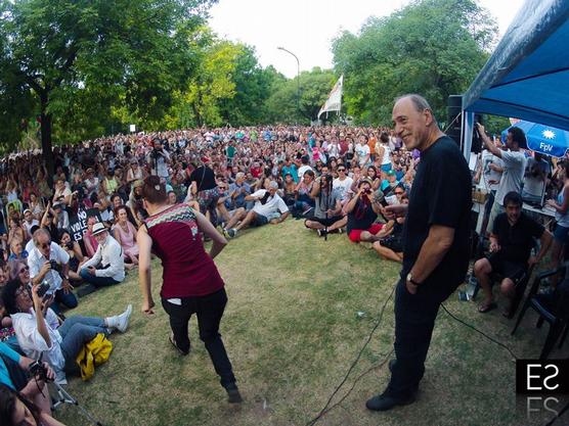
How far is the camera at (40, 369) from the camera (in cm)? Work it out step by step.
Edges: (34, 360), (45, 382)
Physical size ≈ 17.9 cm
Apparent size = √((45 - 34)² + (382 - 360)²) = 25 px
Focal length ≈ 410 px
Distance = focal length · physical size / apparent size = 410 · 17.9 / 25 = 293.6 cm
